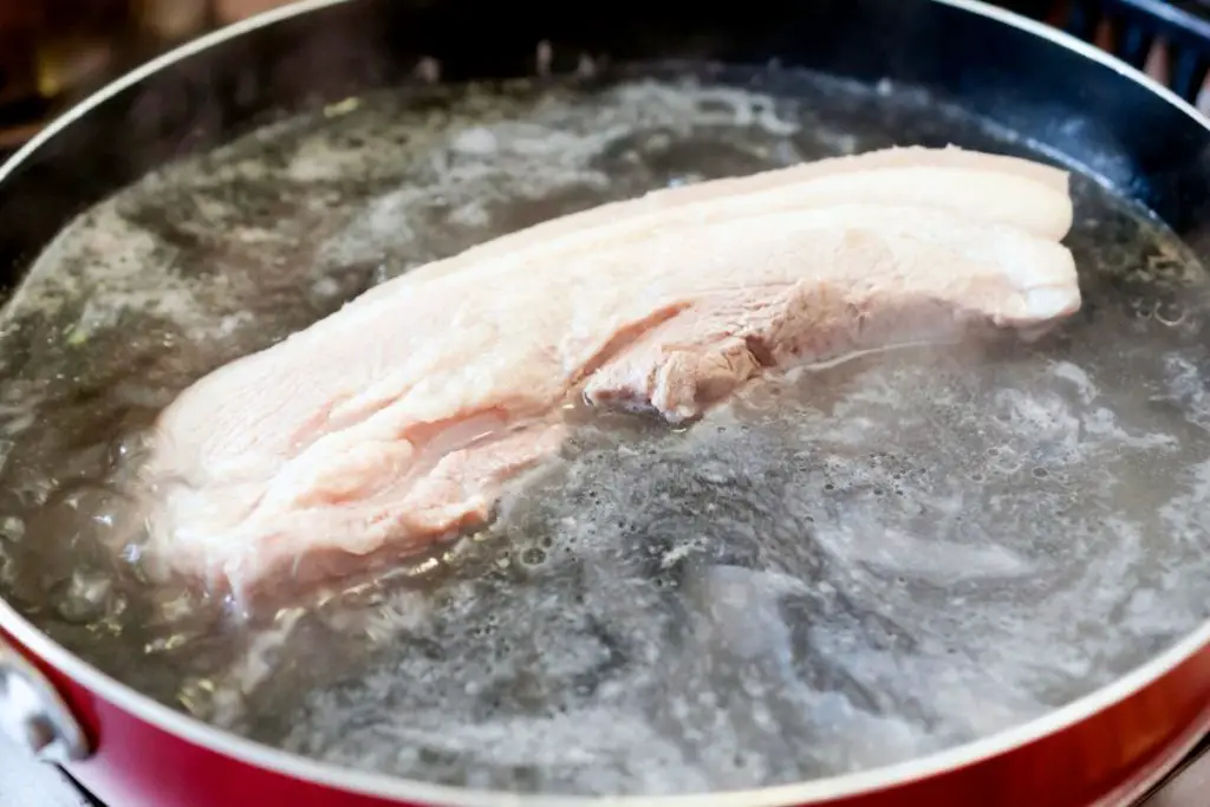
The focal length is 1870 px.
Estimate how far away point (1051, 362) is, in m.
0.39
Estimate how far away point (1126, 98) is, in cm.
43.8
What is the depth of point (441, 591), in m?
0.34
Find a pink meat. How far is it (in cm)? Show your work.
Pixel: (599, 338)
Opposite edges: (156, 498), (1064, 179)
Apparent size = √((1064 - 156)² + (498 - 179)²) = 962 px
Physical size ≈ 19.5 cm
Distance = focal length · physical size / apparent size = 1870 · 19.5 / 962 = 37.9 cm
